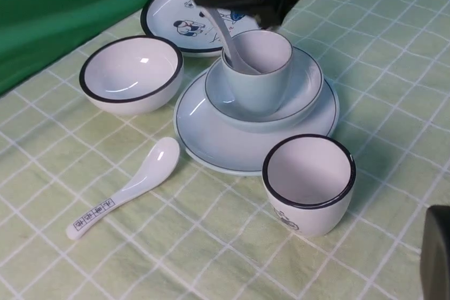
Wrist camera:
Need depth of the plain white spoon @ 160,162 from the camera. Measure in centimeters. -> 48.8 cm.
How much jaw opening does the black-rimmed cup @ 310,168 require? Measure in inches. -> 2.9 in.
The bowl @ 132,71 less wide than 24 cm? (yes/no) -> Yes.
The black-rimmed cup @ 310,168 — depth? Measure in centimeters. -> 43.0 cm.
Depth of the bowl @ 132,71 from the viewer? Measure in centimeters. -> 57.3 cm.
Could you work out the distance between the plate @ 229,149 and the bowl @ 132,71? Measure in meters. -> 0.166 m.
